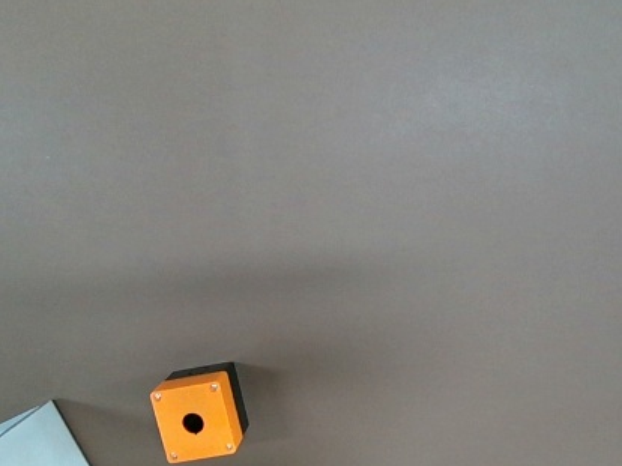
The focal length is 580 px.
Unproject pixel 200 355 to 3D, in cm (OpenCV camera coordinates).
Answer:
(-11.9, 13.4, 63.5)

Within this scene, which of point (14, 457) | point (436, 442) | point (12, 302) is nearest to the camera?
point (14, 457)

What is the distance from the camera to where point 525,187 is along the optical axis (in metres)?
0.572

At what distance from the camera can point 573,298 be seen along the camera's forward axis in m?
0.577

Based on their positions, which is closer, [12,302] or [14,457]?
[14,457]

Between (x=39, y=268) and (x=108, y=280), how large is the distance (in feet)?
0.249

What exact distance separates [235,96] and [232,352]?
0.266 m

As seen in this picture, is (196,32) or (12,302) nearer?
(196,32)

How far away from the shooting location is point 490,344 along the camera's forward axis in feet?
1.948

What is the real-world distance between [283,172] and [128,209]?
0.168 m

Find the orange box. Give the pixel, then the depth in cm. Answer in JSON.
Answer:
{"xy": [196, 418], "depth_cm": 58.7}

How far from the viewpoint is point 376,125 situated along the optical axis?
58.5cm

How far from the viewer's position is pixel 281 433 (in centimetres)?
63.5

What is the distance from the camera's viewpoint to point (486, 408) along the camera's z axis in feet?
1.976

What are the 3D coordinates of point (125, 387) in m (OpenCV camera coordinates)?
(-0.204, 0.171, 0.650)

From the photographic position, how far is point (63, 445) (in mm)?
632

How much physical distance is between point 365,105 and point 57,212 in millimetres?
340

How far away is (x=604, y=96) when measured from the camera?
553mm
